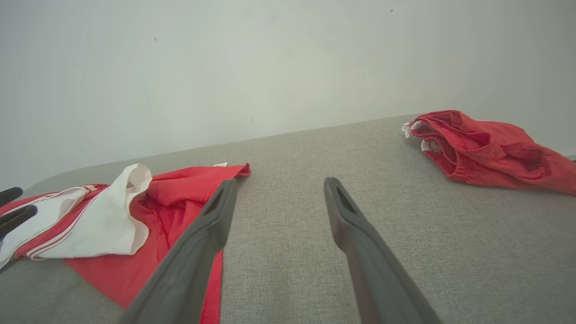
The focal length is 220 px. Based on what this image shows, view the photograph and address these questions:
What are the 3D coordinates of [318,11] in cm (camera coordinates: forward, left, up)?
(49.8, -6.7, 38.1)

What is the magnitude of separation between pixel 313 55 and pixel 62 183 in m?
0.65

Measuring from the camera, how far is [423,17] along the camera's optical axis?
49.6 cm

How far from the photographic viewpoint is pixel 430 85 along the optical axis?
1.870 feet

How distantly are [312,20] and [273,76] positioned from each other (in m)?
0.15

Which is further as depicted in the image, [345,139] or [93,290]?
[345,139]

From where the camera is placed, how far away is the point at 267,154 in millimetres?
392

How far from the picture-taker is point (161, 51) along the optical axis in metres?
0.55

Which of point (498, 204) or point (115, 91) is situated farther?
point (115, 91)

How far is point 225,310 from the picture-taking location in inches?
7.24

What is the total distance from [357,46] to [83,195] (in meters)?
0.63

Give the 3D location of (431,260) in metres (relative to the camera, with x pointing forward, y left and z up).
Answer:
(0.187, -0.124, -0.074)

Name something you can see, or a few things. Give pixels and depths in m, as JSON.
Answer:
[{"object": "garment", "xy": [180, 197], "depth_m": 0.269}]

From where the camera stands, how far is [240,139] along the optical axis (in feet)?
2.17

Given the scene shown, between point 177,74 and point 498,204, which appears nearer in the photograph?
point 498,204

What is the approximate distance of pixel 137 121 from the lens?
0.64 metres

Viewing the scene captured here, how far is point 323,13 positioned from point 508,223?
21.04 inches

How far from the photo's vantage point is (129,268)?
0.22 m
